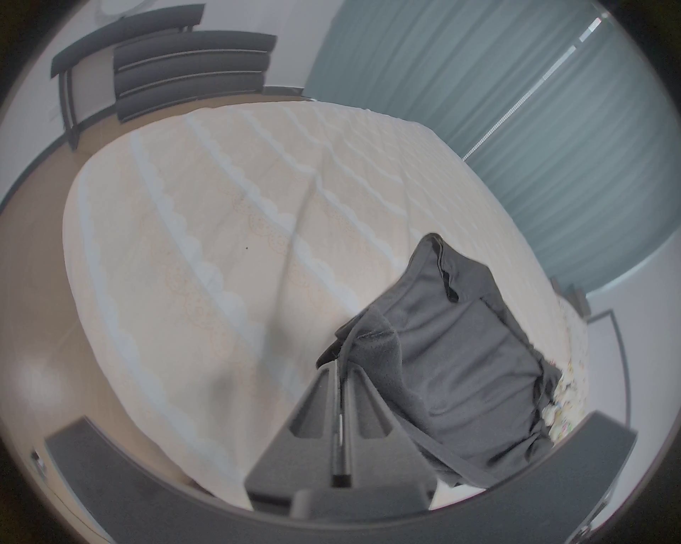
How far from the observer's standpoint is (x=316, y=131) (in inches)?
10.23

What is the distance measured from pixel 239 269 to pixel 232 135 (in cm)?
19.0

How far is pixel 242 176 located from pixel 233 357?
0.165 meters

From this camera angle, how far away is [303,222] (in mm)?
167

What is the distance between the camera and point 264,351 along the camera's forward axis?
0.109 meters

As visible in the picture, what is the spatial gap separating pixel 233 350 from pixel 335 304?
0.266ft

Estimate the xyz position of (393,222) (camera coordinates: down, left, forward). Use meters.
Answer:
(-0.063, -0.069, 0.226)

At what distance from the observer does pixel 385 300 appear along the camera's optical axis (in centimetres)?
16.1

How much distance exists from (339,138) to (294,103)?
138 mm

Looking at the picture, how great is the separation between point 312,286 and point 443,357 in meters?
0.148

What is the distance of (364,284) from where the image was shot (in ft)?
0.543

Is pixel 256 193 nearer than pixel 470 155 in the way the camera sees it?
Yes

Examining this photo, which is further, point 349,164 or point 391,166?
point 391,166

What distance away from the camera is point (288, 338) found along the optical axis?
11.9 centimetres

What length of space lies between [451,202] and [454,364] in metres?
0.358

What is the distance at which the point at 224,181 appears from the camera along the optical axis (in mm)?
149

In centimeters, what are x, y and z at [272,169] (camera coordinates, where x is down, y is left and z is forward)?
(-11.3, 7.5, 18.1)

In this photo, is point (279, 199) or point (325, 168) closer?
point (279, 199)

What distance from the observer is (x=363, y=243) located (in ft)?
0.614

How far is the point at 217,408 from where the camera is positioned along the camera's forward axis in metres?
0.082

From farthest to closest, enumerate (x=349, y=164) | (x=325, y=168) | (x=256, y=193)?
(x=349, y=164)
(x=325, y=168)
(x=256, y=193)

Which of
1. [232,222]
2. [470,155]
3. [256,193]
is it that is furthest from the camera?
[470,155]

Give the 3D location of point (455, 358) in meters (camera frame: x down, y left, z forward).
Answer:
(0.093, -0.124, 0.166)
